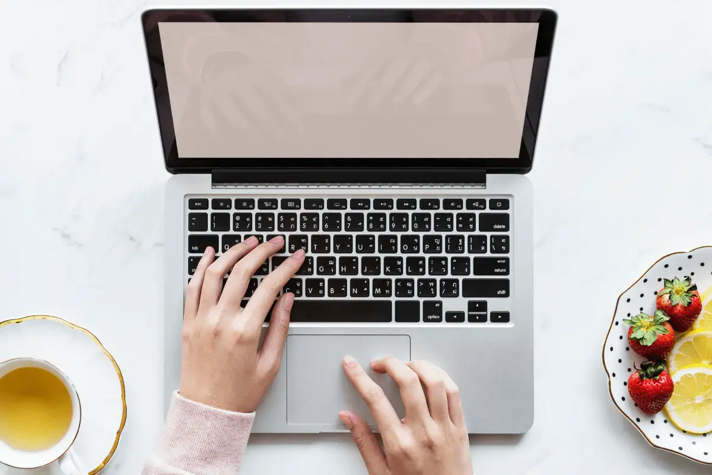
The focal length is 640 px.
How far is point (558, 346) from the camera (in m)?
0.569
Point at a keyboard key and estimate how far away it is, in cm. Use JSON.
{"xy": [342, 310], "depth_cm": 53.9}
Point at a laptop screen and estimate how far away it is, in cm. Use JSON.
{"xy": [346, 86], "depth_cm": 49.9}
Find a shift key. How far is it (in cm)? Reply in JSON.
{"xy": [485, 288], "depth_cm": 54.0}
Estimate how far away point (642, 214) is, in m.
0.576
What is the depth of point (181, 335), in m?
0.540
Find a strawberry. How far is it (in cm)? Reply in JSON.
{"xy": [680, 303], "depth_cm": 53.6}
